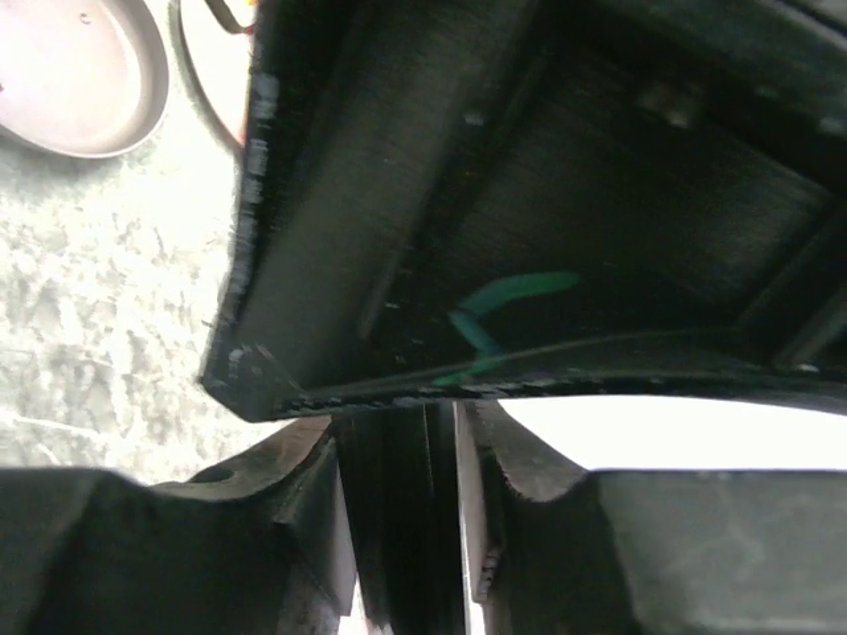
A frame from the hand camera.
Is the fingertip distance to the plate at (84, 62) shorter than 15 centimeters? no
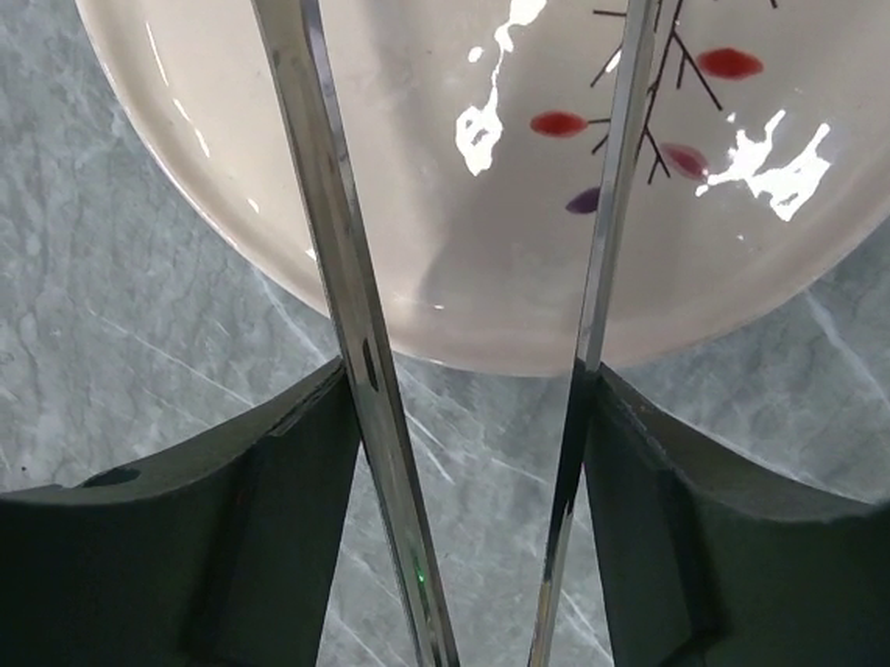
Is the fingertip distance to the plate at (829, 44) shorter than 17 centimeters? yes
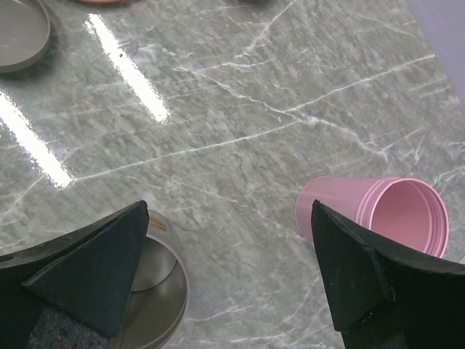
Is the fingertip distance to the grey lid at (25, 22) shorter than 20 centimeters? no
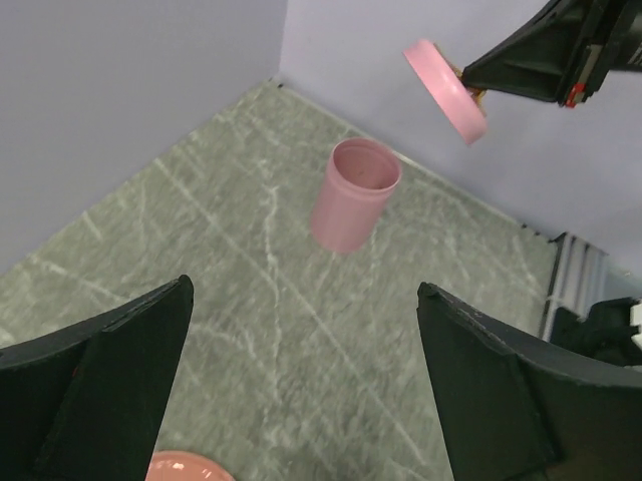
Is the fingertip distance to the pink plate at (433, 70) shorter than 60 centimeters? yes
